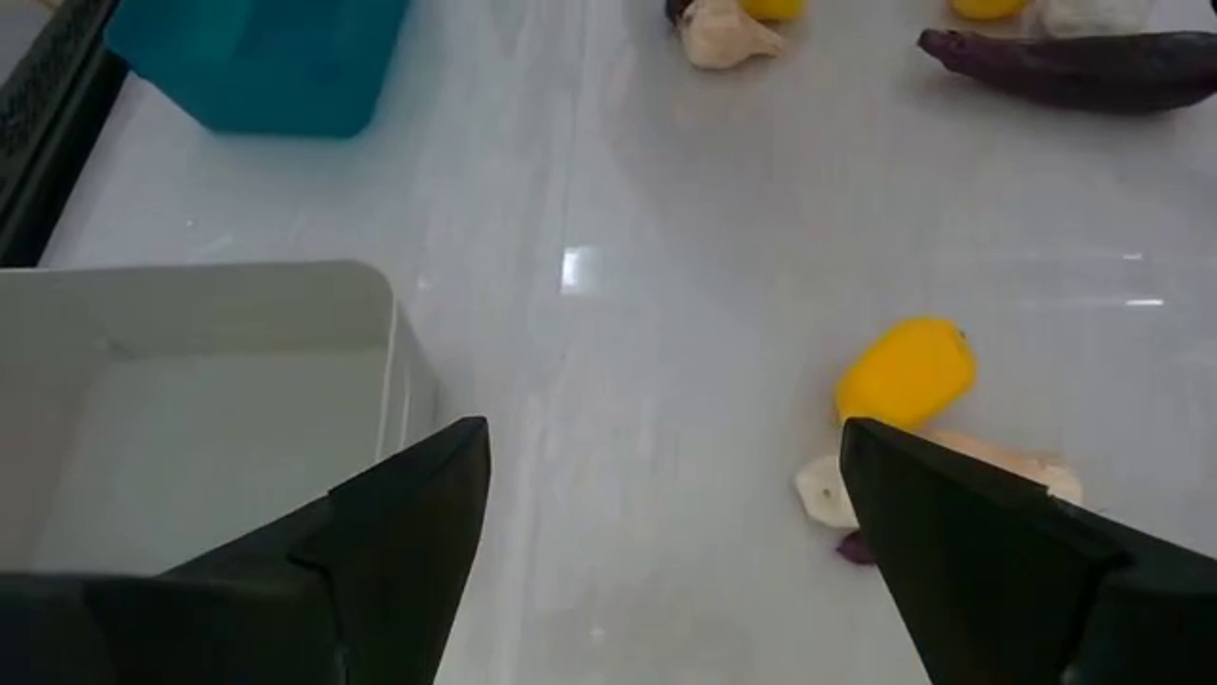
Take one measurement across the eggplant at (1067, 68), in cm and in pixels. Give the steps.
Real size ≈ 3.8 cm
Endpoints: (1067, 106), (1068, 38)
Size in pixels = √((1068 − 1067)² + (106 − 38)²) = 68 px
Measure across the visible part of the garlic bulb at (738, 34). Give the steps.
Real size ≈ 6.1 cm
Endpoints: (681, 34), (776, 34)
Size in pixels = 776 − 681 = 95 px
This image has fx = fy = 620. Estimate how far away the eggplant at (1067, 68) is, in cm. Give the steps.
Distance = focal length × real size ÷ size in pixels = 620 × 3.8 ÷ 68 = 34.6 cm
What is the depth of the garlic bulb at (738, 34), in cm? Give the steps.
Distance = focal length × real size ÷ size in pixels = 620 × 6.1 ÷ 95 = 39.8 cm
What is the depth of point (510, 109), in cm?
38.4
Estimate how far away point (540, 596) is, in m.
0.273
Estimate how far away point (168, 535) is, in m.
0.284
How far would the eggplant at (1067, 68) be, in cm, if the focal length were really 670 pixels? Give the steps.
Distance = focal length × real size ÷ size in pixels = 670 × 3.8 ÷ 68 = 37.4 cm
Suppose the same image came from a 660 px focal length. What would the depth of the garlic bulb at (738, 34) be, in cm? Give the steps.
Distance = focal length × real size ÷ size in pixels = 660 × 6.1 ÷ 95 = 42.4 cm
